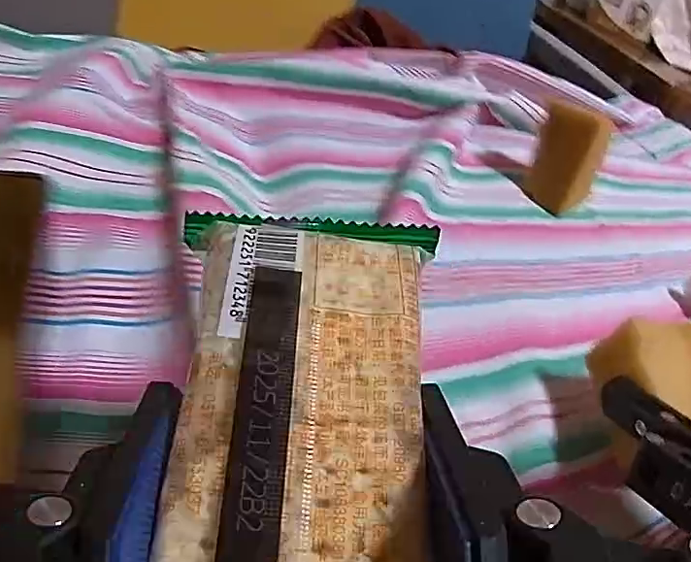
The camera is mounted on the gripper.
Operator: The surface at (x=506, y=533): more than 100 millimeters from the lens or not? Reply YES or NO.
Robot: NO
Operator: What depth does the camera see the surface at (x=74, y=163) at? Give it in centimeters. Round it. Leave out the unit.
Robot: 29
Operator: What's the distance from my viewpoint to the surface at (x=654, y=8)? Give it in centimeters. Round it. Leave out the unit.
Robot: 112
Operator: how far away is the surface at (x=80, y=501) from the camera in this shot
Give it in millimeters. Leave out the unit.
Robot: 77
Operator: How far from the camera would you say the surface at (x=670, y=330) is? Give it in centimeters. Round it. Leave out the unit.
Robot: 25
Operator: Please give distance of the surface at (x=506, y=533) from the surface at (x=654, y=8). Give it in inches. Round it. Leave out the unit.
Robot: 56
